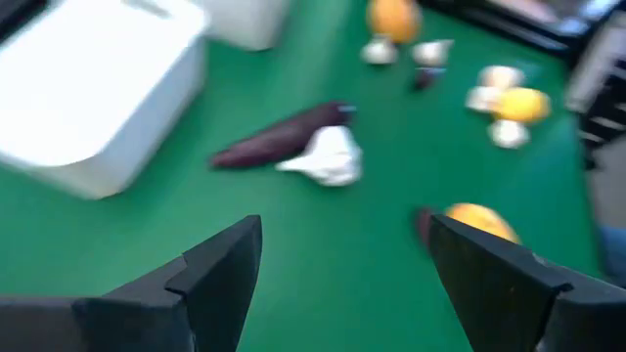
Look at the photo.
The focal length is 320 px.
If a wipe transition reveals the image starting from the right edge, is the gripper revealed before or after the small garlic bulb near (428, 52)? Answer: After
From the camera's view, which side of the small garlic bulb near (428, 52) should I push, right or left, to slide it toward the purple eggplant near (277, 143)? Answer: Right
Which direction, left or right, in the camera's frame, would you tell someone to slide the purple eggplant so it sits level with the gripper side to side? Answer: Right
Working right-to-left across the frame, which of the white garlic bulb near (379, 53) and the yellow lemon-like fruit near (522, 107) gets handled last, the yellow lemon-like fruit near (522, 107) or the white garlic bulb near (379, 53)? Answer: The white garlic bulb
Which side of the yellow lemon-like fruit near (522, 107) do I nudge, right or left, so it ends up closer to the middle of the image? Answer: Right
